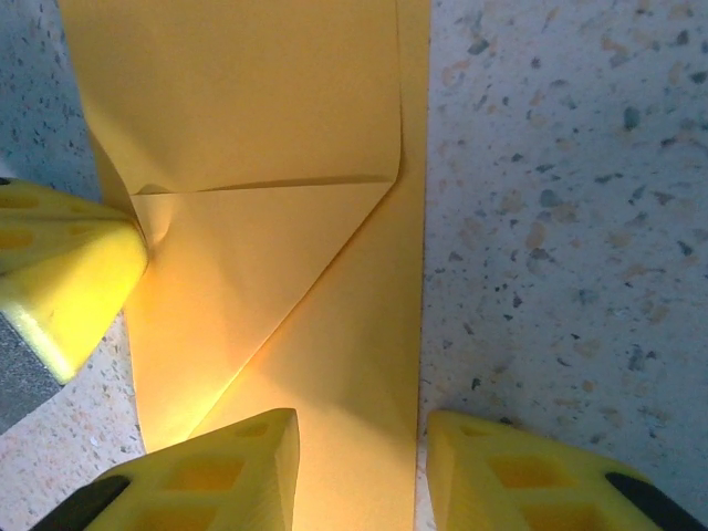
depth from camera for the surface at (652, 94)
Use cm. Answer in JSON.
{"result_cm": 6.2}
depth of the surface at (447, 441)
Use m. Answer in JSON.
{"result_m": 0.075}
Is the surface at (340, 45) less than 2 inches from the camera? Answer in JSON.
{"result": false}
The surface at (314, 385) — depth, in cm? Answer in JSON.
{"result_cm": 10.5}
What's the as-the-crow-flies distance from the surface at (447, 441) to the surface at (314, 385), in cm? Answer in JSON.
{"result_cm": 4.0}
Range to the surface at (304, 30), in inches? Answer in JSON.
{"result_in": 3.4}
